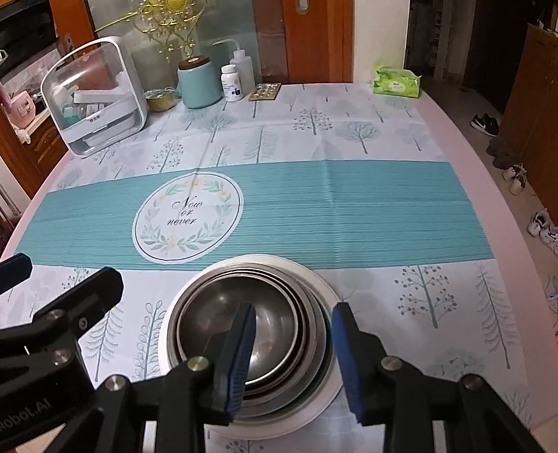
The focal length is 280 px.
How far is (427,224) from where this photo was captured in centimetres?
39.2

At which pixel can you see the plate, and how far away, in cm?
(329, 385), 25.4 cm

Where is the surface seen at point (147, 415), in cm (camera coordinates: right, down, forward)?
(-4.0, 5.6, 6.3)

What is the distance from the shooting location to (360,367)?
7.6cm

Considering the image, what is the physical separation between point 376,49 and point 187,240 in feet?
2.354

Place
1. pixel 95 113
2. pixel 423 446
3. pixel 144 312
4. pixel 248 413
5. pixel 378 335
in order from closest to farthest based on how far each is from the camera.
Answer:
pixel 423 446 → pixel 248 413 → pixel 378 335 → pixel 144 312 → pixel 95 113

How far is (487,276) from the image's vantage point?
320mm

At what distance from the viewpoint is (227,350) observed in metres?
0.086

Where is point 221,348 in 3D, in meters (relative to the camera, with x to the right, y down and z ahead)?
(-0.020, 0.042, 0.088)

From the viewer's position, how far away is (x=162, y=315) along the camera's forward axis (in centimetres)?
34.4

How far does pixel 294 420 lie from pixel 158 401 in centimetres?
22.8

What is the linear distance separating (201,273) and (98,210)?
32.2cm

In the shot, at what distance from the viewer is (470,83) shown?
7.785 ft

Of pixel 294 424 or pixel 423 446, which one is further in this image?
pixel 294 424

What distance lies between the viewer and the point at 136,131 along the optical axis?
684mm

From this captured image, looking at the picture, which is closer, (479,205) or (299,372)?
(299,372)

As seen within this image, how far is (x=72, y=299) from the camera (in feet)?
0.293

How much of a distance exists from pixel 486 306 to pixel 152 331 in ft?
1.483
